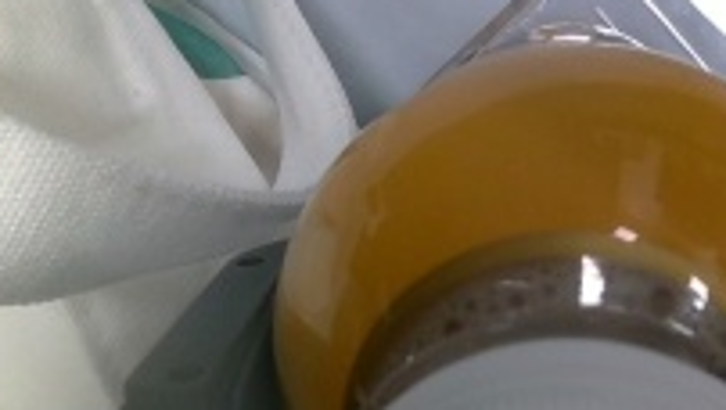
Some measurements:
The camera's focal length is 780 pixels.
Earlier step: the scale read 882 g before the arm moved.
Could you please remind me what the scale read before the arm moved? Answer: 882 g
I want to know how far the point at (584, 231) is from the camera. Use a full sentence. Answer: The point at (584, 231) appears at a camera distance of 0.069 m.
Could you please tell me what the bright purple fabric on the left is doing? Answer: The fabric on the left is white rather than purple, and it lies in loose folds.
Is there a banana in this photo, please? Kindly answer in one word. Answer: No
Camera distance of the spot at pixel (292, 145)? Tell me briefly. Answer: The depth at the spot at pixel (292, 145) is 0.168 m.
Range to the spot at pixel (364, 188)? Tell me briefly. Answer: The depth at the spot at pixel (364, 188) is 0.078 m.
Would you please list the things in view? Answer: There is a rounded, shiny amber object, folded white textured fabric, a dark grey piece, a bit of green and some clear, glossy material.
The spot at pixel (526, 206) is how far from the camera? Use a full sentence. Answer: From where the picture was taken, the spot at pixel (526, 206) is about 0.071 m away.
